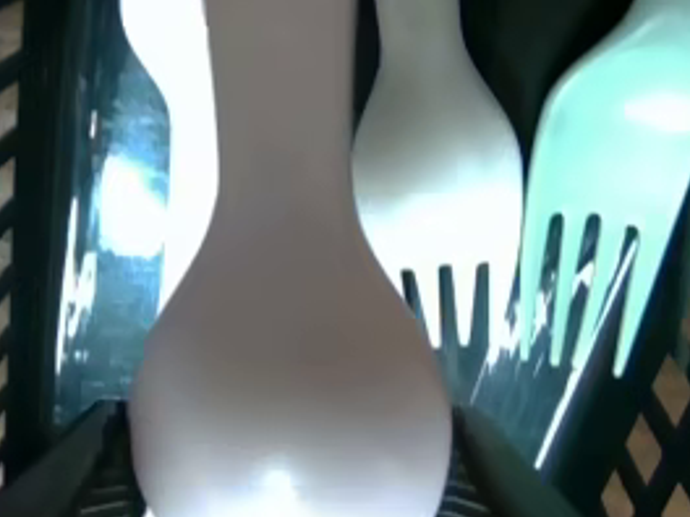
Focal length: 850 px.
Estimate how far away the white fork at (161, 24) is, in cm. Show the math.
Actual size ≈ 1.2 cm
Opposite edges: (125, 29), (206, 19)
Apparent size = √((206 − 125)² + (29 − 19)²) = 82 px
Depth = focal length × actual size / apparent size = 850 × 1.2 / 82 = 12.4 cm
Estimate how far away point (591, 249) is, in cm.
13.7
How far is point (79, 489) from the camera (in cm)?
8.3
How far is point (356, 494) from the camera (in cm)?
8.3
